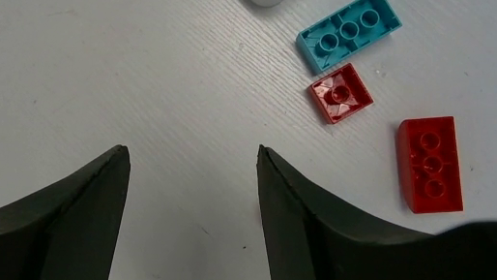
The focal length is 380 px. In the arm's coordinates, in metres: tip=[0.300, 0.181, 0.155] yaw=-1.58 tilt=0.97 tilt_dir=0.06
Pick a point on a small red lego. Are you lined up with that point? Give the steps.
Small red lego: pixel (340, 92)
Where the gripper would land if it went straight down: (219, 151)
Error right in the image ≈ 0.089 m
Error up in the image ≈ 0.044 m
Image right, in the arm's axes = (cos(yaw), sin(yaw)) = (cos(-1.58), sin(-1.58)) = (-0.009, -1.000)
Image up, in the arm's axes = (-sin(yaw), cos(yaw)) = (1.000, -0.009)
Move = error right * image right + error up * image up = 0.089 * (-0.009, -1.000) + 0.044 * (1.000, -0.009) = (0.043, -0.089) m
Goal = tip + move = (0.300, 0.181) + (0.043, -0.089) = (0.343, 0.092) m
Length of the move = sqrt(0.043^2 + (-0.089)^2) = 0.099 m
Lined up (within 0.02 m)? 0.099 >= 0.02, so no
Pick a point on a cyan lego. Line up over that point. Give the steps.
Cyan lego: pixel (350, 32)
Where the gripper would land if it went straight down: (219, 151)
Error right in the image ≈ 0.095 m
Error up in the image ≈ 0.086 m
Image right, in the arm's axes = (cos(yaw), sin(yaw)) = (cos(-1.58), sin(-1.58)) = (-0.009, -1.000)
Image up, in the arm's axes = (-sin(yaw), cos(yaw)) = (1.000, -0.009)
Move = error right * image right + error up * image up = 0.095 * (-0.009, -1.000) + 0.086 * (1.000, -0.009) = (0.085, -0.096) m
Goal = tip + move = (0.300, 0.181) + (0.085, -0.096) = (0.385, 0.085) m
Length of the move = sqrt(0.085^2 + (-0.096)^2) = 0.128 m
Already lined up (within 0.02 m)? 0.128 >= 0.02, so no
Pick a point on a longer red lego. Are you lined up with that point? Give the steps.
Longer red lego: pixel (428, 163)
Where the gripper would land if it went straight down: (219, 151)
Error right in the image ≈ 0.146 m
Error up in the image ≈ -0.006 m
Image right, in the arm's axes = (cos(yaw), sin(yaw)) = (cos(-1.58), sin(-1.58)) = (-0.009, -1.000)
Image up, in the arm's axes = (-sin(yaw), cos(yaw)) = (1.000, -0.009)
Move = error right * image right + error up * image up = 0.146 * (-0.009, -1.000) + (-0.006) * (1.000, -0.009) = (-0.007, -0.146) m
Goal = tip + move = (0.300, 0.181) + (-0.007, -0.146) = (0.293, 0.035) m
Length of the move = sqrt((-0.007)^2 + (-0.146)^2) = 0.146 m
Lined up (within 0.02 m)? 0.146 >= 0.02, so no
